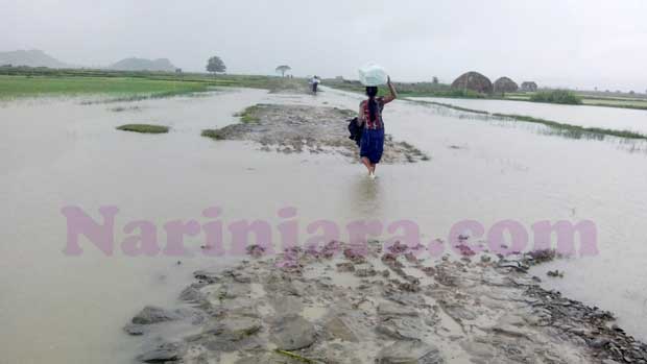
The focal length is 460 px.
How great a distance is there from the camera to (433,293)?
3.95 metres

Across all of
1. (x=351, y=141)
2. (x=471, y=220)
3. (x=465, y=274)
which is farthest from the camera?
(x=351, y=141)

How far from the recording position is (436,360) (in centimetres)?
299

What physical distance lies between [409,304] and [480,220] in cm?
293

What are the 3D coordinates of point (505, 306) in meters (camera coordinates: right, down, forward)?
(1.52, 1.03, 3.80)

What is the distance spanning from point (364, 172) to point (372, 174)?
0.44m

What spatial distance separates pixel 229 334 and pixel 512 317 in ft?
7.20

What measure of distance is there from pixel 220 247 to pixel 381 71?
12.9ft

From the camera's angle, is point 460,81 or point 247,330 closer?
point 247,330

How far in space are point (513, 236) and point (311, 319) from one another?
3393mm

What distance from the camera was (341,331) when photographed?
3.24m

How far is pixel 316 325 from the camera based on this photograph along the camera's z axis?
10.9ft

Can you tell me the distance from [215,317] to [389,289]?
1.50 meters

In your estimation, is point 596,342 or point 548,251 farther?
point 548,251

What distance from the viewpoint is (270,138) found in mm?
12953

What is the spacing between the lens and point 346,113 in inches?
883

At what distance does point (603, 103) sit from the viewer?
40031mm

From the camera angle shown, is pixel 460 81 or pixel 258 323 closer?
pixel 258 323

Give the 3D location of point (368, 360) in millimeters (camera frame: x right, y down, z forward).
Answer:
(292, 1147, 2934)

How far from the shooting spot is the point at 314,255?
4.66m

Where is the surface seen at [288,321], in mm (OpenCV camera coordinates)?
(-255, 1022, 3334)

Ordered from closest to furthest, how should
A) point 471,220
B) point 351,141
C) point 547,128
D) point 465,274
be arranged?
point 465,274 → point 471,220 → point 351,141 → point 547,128

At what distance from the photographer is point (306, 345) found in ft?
10.0
